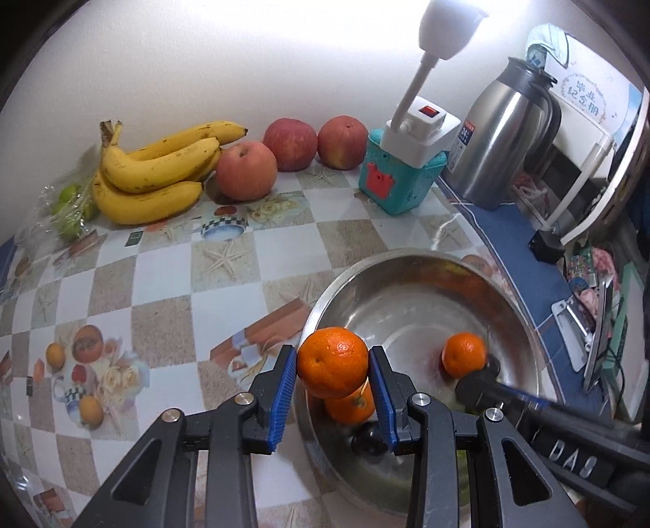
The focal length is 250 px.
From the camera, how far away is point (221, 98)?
25.6cm

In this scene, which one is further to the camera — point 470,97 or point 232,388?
point 470,97

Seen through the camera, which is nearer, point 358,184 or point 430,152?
point 430,152

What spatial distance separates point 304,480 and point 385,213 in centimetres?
28.8

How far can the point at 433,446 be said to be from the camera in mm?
56

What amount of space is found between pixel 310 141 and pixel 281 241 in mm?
148

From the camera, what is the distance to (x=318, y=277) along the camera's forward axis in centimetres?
22.7

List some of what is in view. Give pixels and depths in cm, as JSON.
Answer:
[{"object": "steel kettle", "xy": [508, 134], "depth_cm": 24.7}, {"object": "steel bowl", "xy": [410, 260], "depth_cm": 21.8}, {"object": "white lamp socket", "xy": [418, 139], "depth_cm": 18.5}]

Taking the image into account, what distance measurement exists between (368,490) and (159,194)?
33.5 centimetres

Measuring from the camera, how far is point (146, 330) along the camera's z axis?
0.173m

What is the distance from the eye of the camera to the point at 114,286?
7.30 inches

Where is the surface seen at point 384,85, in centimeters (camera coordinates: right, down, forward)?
(9.1, -33.0, 30.5)

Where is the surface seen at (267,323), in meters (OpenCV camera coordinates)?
(-0.050, 0.030, 0.198)

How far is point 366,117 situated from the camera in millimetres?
347

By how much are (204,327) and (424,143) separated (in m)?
0.248

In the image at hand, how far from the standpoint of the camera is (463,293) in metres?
0.230

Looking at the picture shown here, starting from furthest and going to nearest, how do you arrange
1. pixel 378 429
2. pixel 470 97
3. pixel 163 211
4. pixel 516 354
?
pixel 470 97 → pixel 163 211 → pixel 516 354 → pixel 378 429

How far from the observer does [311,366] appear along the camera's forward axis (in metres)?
0.109
